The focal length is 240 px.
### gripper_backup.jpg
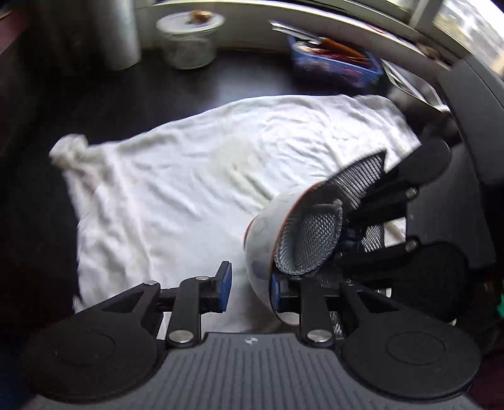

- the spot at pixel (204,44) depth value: 30 cm
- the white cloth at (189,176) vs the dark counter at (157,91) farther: the dark counter
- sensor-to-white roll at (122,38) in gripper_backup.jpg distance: 28 cm
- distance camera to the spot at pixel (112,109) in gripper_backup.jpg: 29 cm
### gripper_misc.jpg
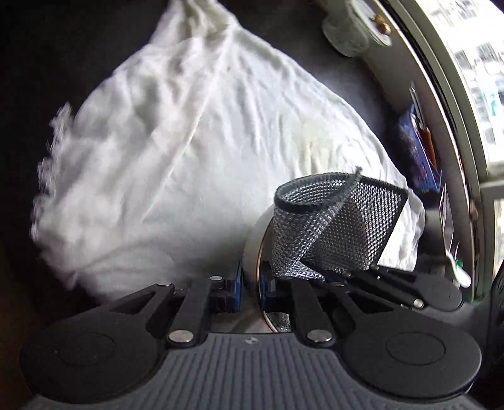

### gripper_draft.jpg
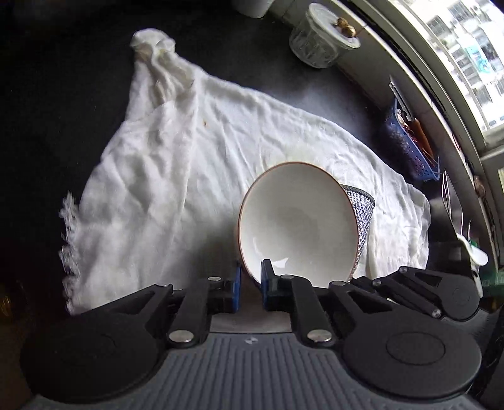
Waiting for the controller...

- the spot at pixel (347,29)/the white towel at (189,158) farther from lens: the spot at pixel (347,29)
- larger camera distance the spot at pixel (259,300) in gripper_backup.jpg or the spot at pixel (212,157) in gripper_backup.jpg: the spot at pixel (212,157) in gripper_backup.jpg
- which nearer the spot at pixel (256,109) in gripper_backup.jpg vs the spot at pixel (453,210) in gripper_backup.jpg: the spot at pixel (453,210) in gripper_backup.jpg
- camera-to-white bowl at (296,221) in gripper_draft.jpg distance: 19 cm
